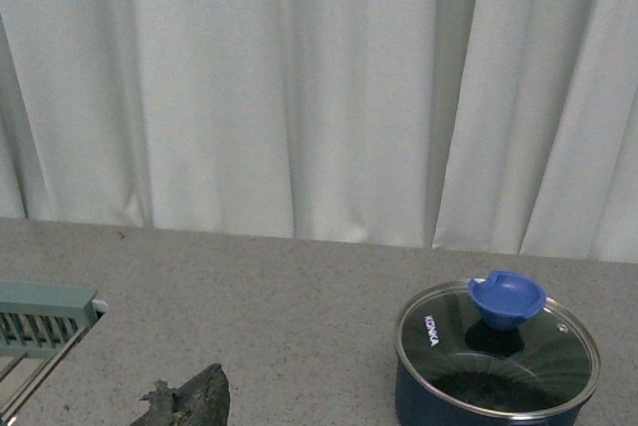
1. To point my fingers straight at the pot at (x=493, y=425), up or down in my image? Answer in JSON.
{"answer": "down"}
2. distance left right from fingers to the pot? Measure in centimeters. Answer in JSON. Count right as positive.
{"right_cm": 6.5}
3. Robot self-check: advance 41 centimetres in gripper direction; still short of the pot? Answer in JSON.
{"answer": false}
